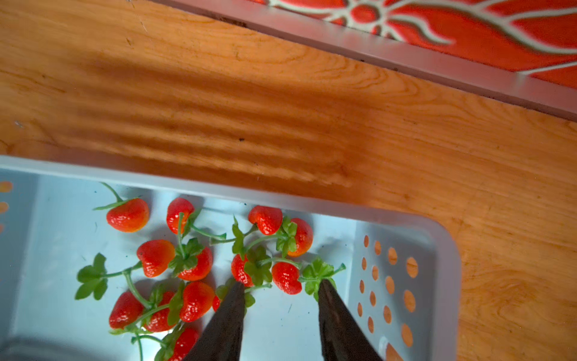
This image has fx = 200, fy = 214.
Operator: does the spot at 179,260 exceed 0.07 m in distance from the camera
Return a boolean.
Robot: True
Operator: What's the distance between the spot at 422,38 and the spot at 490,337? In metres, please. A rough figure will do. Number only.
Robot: 0.24
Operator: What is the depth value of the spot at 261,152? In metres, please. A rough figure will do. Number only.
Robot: 0.17
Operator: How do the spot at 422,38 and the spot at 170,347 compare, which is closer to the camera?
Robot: spot at 170,347
